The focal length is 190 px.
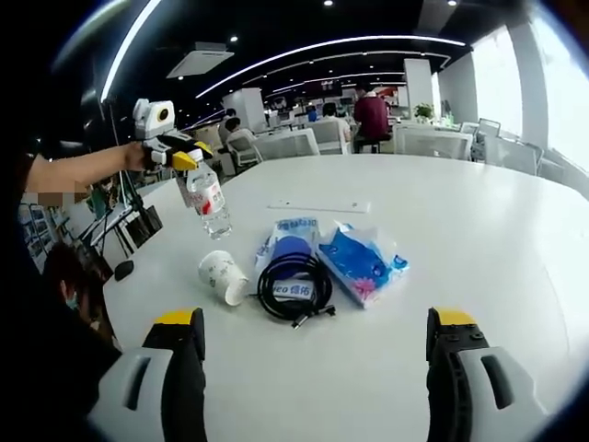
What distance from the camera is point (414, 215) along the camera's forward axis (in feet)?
1.537

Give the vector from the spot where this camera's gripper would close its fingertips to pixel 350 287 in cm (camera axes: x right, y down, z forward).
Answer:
(5.2, 4.6, 16.2)

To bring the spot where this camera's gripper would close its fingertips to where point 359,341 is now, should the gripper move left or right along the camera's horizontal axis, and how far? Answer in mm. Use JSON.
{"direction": "right", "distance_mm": 59}

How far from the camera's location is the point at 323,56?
3853 mm

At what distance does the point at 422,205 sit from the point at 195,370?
59.7 centimetres

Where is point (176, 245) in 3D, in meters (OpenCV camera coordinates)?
(-0.433, 0.072, 0.520)

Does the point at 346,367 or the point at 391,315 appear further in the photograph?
the point at 391,315

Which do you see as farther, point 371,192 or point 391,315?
point 371,192

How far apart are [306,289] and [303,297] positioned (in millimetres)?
17

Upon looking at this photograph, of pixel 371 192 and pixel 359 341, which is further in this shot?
pixel 371 192

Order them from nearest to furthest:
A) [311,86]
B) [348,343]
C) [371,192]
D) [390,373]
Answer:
[390,373], [348,343], [371,192], [311,86]

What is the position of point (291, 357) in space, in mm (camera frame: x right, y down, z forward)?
(-26, 189, 226)

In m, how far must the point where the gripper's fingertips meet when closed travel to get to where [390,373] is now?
0.177

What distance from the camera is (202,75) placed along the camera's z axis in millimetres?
3384

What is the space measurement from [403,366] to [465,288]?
0.185 m

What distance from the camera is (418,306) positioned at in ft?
0.845

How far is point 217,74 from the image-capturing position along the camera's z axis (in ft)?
11.987

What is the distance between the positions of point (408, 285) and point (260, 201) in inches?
21.88

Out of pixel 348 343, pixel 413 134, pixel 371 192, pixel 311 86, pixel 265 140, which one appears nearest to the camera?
pixel 348 343

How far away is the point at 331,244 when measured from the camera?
0.340 m

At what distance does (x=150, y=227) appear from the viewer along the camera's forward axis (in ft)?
2.853

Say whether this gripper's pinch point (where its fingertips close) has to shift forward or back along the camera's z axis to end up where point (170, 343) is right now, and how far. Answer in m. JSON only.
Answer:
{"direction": "back", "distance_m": 0.069}

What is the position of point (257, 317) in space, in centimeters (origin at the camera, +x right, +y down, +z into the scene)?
(-8.8, 15.8, 29.2)

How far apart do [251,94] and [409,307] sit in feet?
18.620

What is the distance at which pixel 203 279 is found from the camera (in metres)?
0.309

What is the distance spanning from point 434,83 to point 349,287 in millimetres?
5581

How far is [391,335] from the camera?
0.751 ft
